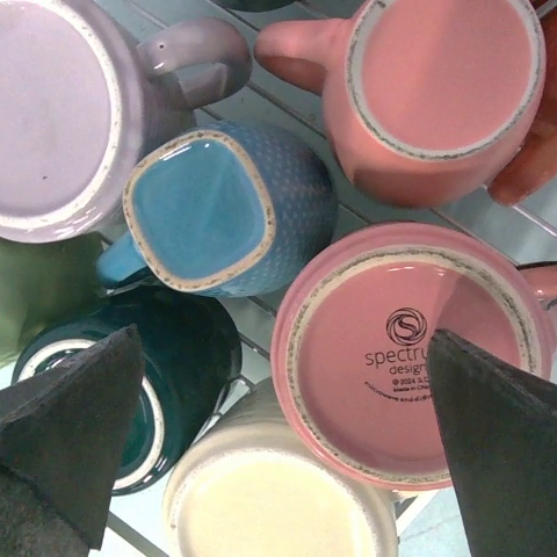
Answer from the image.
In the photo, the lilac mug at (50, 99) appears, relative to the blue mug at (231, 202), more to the left.
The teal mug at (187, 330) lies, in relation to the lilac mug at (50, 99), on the right side of it in the image.
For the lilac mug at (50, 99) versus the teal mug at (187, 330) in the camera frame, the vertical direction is up.
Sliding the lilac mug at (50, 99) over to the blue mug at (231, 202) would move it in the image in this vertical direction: down.
